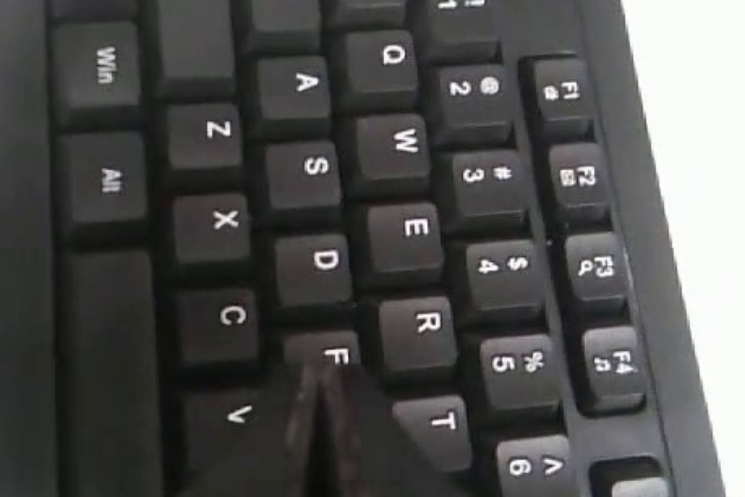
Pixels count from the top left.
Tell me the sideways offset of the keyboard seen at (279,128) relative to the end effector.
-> 0.7 centimeters left.
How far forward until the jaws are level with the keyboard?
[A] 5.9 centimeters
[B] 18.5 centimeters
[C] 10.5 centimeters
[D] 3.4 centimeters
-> A
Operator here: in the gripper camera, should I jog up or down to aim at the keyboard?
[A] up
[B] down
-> A
